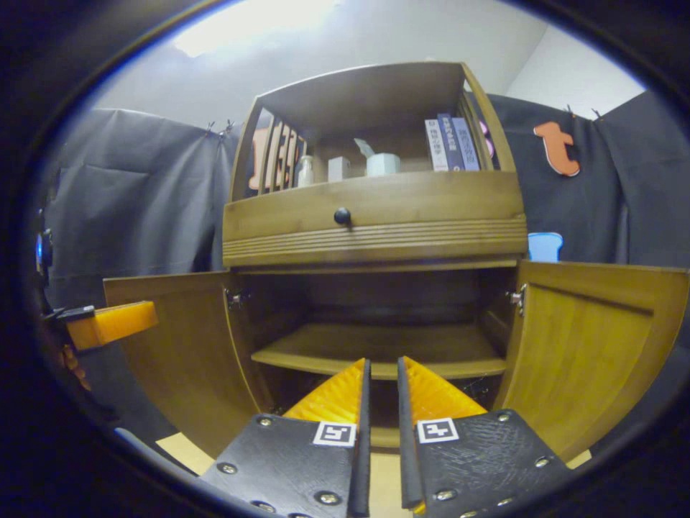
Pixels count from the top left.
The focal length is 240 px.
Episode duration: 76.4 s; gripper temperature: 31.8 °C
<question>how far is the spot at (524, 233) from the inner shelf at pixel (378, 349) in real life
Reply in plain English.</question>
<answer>Close to 409 mm.</answer>
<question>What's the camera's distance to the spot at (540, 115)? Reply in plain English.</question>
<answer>525 mm from the camera.</answer>
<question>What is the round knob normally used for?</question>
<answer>Pulling the drawer open</answer>
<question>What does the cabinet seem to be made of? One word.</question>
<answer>Wood</answer>
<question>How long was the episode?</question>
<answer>76.4 s</answer>
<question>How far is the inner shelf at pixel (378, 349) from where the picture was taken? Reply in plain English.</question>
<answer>About 493 mm.</answer>
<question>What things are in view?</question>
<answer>A cabinet with open doors, a drawer, some books, a few small items on top, dark curtains, an orange letter t and gripper jaws.</answer>
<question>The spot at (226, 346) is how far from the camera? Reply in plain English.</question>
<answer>It's 392 mm away.</answer>
